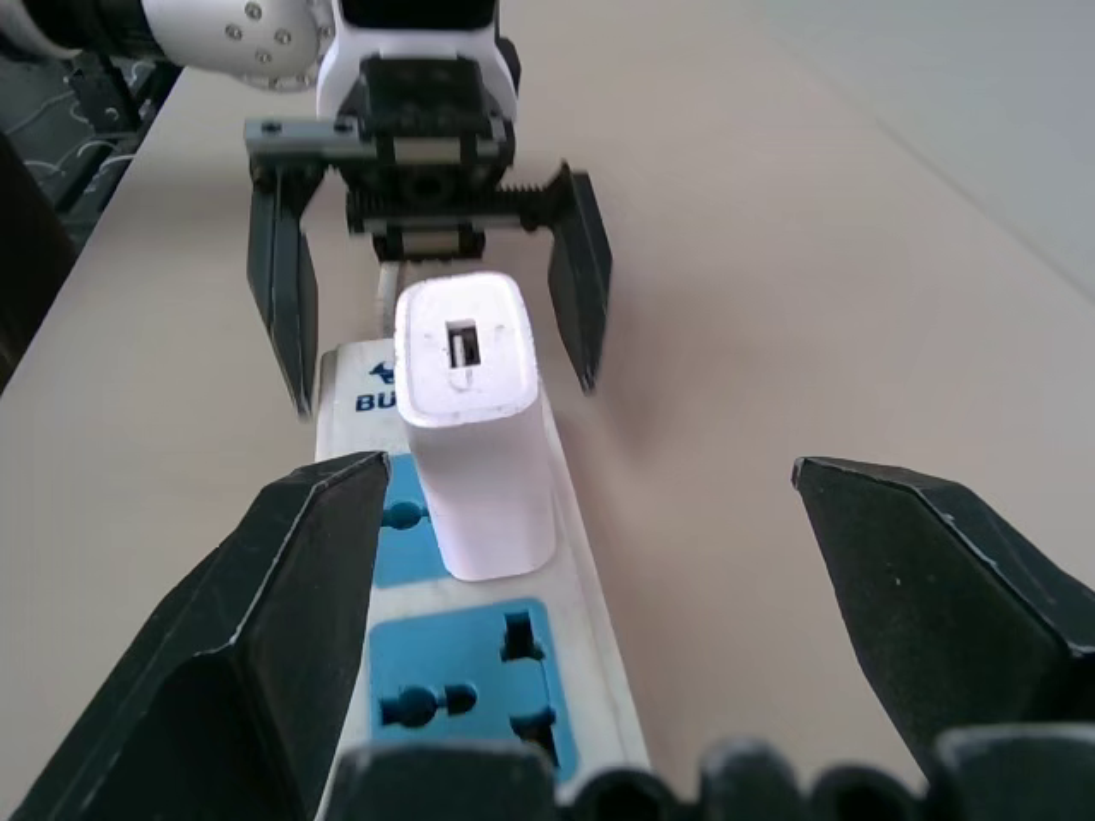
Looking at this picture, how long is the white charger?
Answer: Approximately 2.4 inches.
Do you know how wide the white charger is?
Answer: 0.9 inches
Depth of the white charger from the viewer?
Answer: I'd say 5.1 inches.
